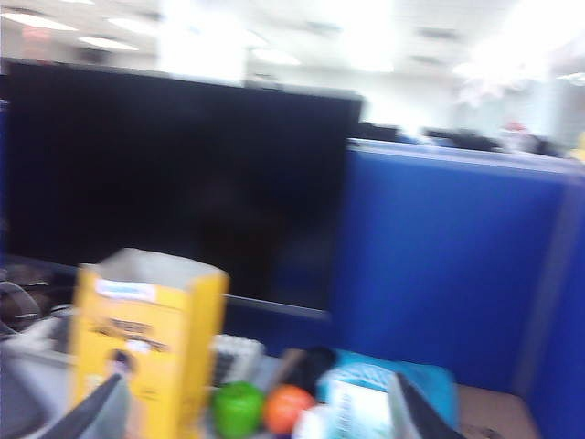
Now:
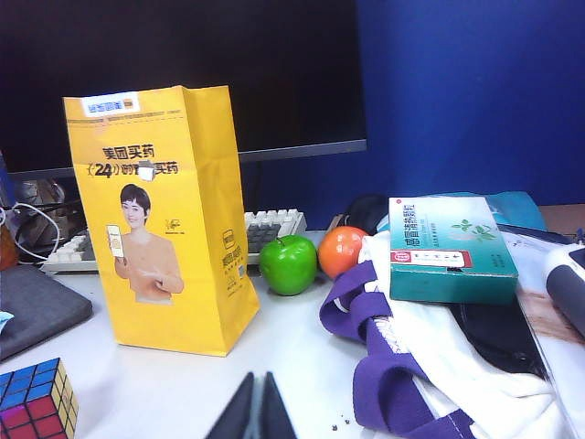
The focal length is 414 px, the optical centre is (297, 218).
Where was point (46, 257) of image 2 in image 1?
[16, 332]
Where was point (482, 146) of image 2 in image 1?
[421, 325]
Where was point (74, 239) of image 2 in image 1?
[49, 319]
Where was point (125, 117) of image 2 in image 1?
[137, 300]
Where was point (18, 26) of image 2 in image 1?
[52, 143]
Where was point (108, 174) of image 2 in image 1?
[107, 335]
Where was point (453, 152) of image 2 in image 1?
[397, 323]
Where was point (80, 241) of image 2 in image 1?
[55, 326]
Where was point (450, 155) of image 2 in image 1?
[394, 324]
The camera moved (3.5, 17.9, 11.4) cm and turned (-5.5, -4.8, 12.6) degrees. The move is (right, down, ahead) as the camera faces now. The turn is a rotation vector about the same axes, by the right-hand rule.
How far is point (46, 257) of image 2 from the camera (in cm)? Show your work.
Match in image 1: (16, 332)
Lens distortion: small
Corrected for the turn = (16, 332) rotated by (5.5, 4.8, -12.6) degrees = (95, 336)
Parallax in y = 336 - 257 = 79 px
Pixels from centre = 336 - 218 = 118 px
Depth = (focal length * move down - pixels from centre * move ahead) / parallax = (414 * 17.9 - 118 * 11.4) / 79 = (7410.6 - 1345.2) / 79 = 6065.4 / 79 = 76.8 cm
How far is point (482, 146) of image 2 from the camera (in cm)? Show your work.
Match in image 1: (421, 325)
Lens distortion: small
Corrected for the turn = (421, 325) rotated by (5.5, 4.8, -12.6) degrees = (474, 253)
Parallax in y = 253 - 146 = 107 px
Pixels from centre = 253 - 218 = 35 px
Depth = (focal length * move down - pixels from centre * move ahead) / parallax = (414 * 17.9 - 35 * 11.4) / 107 = (7410.6 - 399) / 107 = 7011.6 / 107 = 65.5 cm
